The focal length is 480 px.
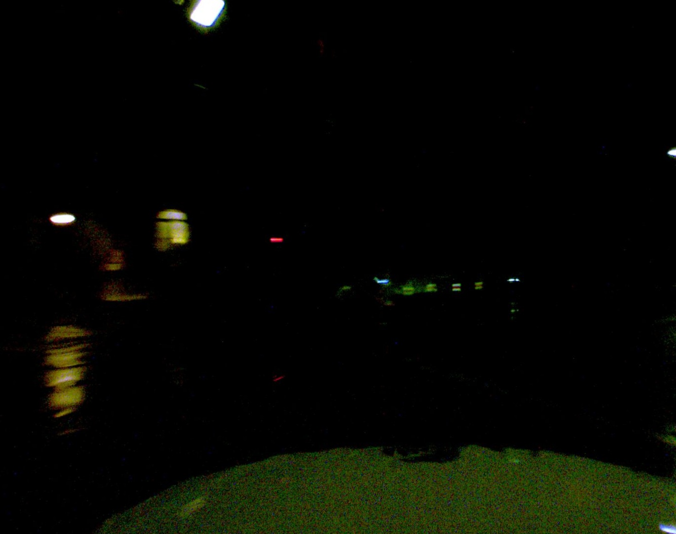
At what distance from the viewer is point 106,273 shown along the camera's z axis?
24.4 m

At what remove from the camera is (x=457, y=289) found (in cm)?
2286

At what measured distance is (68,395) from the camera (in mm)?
6630

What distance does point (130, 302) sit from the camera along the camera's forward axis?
2360 cm

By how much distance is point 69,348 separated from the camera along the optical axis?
10604 millimetres

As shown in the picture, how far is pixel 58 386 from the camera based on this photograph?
700 centimetres

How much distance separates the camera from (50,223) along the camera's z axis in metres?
26.5

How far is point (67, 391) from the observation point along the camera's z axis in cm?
666

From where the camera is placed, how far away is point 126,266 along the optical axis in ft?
79.1

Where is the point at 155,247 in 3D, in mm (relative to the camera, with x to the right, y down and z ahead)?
(-8493, -936, 24865)
